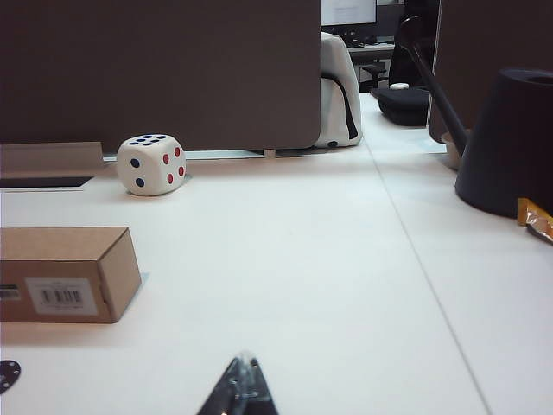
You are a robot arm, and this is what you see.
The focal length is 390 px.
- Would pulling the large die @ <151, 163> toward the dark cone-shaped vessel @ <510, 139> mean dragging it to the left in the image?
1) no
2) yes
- 1)
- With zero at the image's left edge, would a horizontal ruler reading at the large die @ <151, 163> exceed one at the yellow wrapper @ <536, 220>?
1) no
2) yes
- 1)
